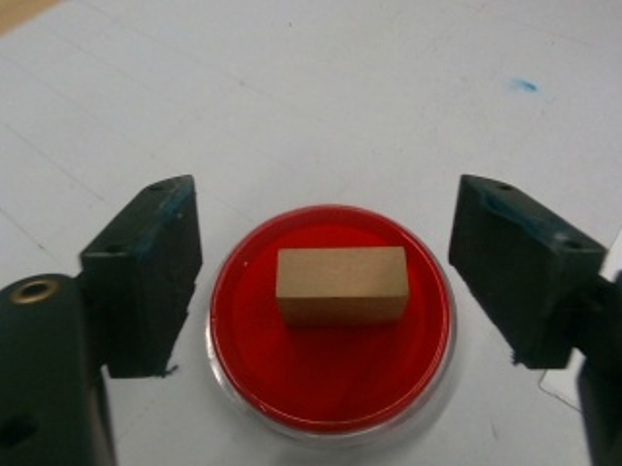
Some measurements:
- Held up at the same distance, which would hide a smaller area of the wall behind it, the red dish at pixel [331, 381] or the small tan wooden block at pixel [341, 286]?
A. the red dish
B. the small tan wooden block
- B. the small tan wooden block
- Pick true or false: the red dish at pixel [331, 381] would be the shorter one if set beside the small tan wooden block at pixel [341, 286].
A. true
B. false
- B. false
